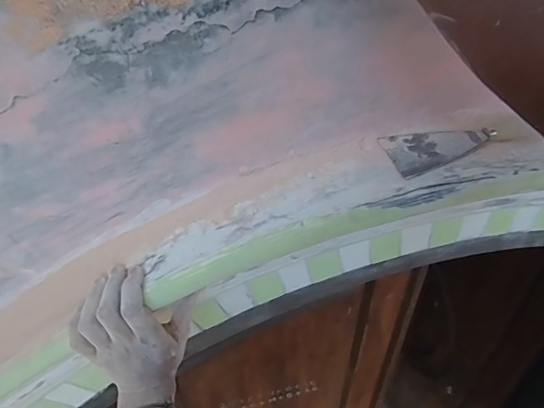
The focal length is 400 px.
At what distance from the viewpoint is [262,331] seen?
80.9cm

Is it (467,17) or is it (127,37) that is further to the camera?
(127,37)

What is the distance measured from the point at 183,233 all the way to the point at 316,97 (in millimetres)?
204

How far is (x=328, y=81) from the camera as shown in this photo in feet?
1.35

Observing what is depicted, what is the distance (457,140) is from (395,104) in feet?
0.27

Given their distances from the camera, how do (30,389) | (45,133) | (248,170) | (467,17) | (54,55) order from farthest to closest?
(30,389) > (248,170) > (45,133) > (54,55) > (467,17)

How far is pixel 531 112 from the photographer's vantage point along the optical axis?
0.28 m

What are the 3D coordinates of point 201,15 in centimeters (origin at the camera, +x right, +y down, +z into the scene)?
(-6.0, -16.2, 34.5)

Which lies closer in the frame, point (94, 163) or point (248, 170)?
point (94, 163)

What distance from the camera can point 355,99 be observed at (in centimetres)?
43.6

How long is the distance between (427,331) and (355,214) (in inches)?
70.59

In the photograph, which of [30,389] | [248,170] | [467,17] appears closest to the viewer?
[467,17]

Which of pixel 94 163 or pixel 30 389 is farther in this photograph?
pixel 30 389

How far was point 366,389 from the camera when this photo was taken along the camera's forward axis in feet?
3.70

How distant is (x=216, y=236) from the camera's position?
420mm

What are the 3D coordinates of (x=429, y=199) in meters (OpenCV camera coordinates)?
(0.167, -0.004, 0.408)

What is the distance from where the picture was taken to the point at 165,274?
40.9cm

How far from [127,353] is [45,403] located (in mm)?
323

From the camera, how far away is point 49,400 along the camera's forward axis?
62.6 centimetres

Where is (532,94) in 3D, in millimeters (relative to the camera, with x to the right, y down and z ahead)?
(186, -78, 269)

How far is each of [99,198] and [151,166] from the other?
0.214ft

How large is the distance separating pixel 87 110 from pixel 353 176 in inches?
10.57

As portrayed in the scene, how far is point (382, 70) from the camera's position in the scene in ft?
1.41
